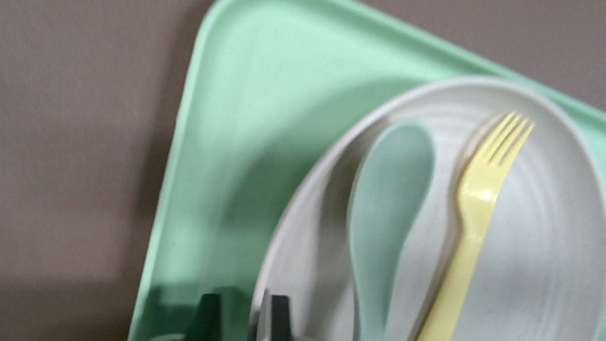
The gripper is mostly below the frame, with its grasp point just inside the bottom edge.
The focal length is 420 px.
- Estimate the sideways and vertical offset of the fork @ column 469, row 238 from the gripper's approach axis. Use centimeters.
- Right: 10.1 cm, up: 3.2 cm.
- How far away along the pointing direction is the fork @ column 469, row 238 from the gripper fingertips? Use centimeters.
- ~3.1 cm.
